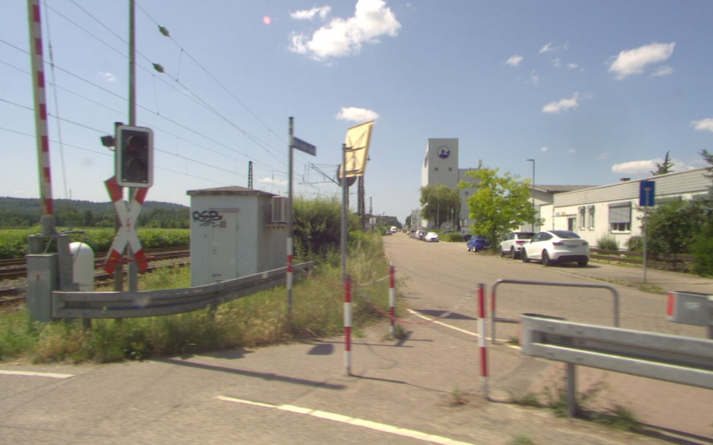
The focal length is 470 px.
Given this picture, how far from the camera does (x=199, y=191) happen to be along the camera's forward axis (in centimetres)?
1135

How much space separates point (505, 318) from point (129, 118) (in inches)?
266

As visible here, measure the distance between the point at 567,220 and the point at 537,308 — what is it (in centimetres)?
3298

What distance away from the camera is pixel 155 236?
41940mm

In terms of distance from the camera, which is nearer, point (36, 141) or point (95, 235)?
point (36, 141)

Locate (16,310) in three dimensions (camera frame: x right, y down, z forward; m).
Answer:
(-6.76, 1.69, 9.68)

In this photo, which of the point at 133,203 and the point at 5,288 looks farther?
the point at 5,288

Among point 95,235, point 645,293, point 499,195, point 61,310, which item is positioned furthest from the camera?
point 95,235

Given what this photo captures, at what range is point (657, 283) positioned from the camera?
14064mm

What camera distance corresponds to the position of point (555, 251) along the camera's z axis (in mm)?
20617

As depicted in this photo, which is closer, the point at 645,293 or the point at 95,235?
the point at 645,293

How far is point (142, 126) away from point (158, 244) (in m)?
37.9

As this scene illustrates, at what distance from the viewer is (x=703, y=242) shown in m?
15.2

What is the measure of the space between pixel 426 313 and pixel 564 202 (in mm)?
35428

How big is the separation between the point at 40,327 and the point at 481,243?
112ft

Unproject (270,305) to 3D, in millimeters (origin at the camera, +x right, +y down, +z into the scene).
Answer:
(-1306, 1230, 7259)

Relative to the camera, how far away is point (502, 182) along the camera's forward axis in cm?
3304

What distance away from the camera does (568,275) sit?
682 inches

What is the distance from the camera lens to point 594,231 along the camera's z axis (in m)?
34.1

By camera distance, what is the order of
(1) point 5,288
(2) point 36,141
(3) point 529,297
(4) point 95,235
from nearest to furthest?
(2) point 36,141, (3) point 529,297, (1) point 5,288, (4) point 95,235

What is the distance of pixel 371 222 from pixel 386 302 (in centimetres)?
5113

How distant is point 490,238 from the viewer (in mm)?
33042

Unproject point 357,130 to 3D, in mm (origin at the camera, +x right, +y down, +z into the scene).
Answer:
(34, -1693, 9049)
